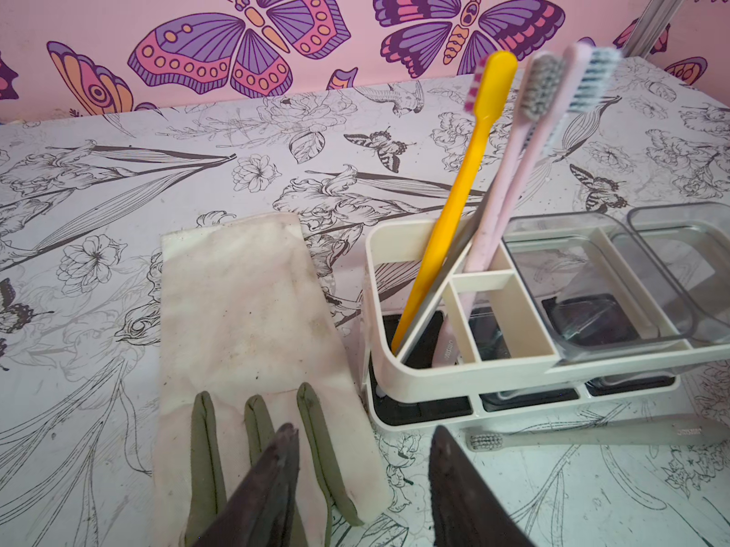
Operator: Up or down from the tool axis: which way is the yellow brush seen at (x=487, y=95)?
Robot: It's up in the gripper's frame.
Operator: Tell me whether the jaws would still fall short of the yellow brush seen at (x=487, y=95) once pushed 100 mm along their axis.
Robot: nope
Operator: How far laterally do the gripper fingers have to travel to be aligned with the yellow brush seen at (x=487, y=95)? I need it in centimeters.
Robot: 4.8 cm to the right, roughly.
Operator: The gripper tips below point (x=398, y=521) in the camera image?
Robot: Nope.
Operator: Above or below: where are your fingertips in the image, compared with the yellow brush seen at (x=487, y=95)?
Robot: In the image, the fingertips are below the yellow brush seen at (x=487, y=95).
